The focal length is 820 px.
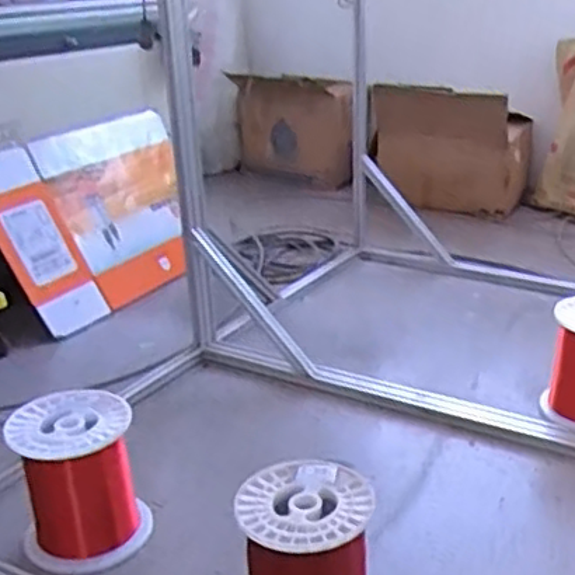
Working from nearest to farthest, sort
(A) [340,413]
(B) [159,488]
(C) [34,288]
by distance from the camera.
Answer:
(B) [159,488]
(A) [340,413]
(C) [34,288]

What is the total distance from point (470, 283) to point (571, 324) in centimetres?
74.9

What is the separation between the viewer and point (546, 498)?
4.812 ft

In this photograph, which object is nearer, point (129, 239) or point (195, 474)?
point (195, 474)

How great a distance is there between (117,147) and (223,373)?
845 mm

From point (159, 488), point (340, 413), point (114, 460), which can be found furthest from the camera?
point (340, 413)

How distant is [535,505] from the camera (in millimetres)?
1449

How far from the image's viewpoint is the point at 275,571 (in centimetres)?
112.7

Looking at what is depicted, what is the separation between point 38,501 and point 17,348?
805 mm

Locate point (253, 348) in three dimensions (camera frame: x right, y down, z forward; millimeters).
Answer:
(-81, 148, 1987)

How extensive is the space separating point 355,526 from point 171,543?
0.423 m

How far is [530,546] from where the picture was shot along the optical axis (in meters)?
1.363

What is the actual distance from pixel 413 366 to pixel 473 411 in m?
0.293

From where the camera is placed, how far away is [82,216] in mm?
2288

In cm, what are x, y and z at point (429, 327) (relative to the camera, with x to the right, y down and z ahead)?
(38.4, 10.8, 219.3)

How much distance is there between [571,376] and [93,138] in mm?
1451

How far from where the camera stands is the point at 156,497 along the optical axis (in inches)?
58.74

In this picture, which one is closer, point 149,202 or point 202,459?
point 202,459

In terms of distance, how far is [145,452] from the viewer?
5.418 ft

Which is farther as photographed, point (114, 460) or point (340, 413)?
point (340, 413)

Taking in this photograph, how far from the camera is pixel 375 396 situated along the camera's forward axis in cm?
179.2

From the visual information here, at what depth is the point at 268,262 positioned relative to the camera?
8.374ft

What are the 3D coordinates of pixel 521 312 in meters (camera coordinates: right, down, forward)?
(0.647, 0.067, 2.236)
